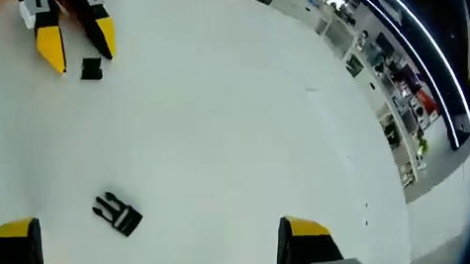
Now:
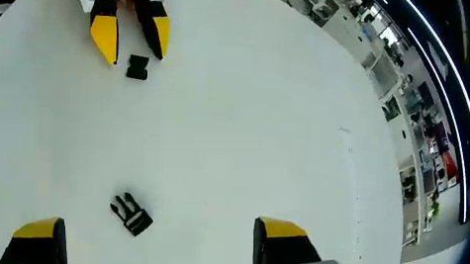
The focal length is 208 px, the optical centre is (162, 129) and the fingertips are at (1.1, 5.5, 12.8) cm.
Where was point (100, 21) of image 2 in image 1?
[43, 33]
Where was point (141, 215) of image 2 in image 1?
[128, 212]
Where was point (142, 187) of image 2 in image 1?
[123, 185]
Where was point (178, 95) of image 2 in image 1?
[137, 90]
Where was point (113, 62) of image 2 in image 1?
[62, 71]
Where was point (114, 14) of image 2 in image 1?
[56, 24]
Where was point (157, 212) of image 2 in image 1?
[144, 207]
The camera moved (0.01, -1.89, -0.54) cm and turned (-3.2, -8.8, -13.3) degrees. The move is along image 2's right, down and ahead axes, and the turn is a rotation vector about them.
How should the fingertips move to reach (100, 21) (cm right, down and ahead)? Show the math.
Match in image 1: (43, 33)
Lens distortion: too large to triangulate
Estimated depth: about 17.4 cm
Right of the camera: about -5.9 cm
Down from the camera: about -10.5 cm
From the fingertips = (right, down, depth) - fingertips = (-5.9, -10.5, 17.4) - (1.1, 5.5, 12.8) = (-7.0, -16.0, 4.6) cm
Between the fingers? no
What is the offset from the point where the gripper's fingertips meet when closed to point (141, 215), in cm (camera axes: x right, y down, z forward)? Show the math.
Match in image 1: (128, 212)
Lens distortion: small
Corrected for the turn = (128, 212) rotated by (3.2, 8.8, 13.3) degrees = (144, 191)
Parallax in y = 191 - 215 = -24 px
Pixels from centre = 191 - 129 = 62 px
Depth = (focal length * move down - pixels from centre * move ahead) / parallax = (208 * (-1.89) - 62 * (-0.54)) / (-24) = (-393.12 - (-33.48)) / (-24) = -359.64 / (-24) = 15.0 cm
Right of the camera: about -1.6 cm
Down from the camera: about 6.6 cm
From the fingertips = (right, down, depth) - fingertips = (-1.6, 6.6, 15.0) - (1.1, 5.5, 12.8) = (-2.7, 1.1, 2.2) cm
Between the fingers? no
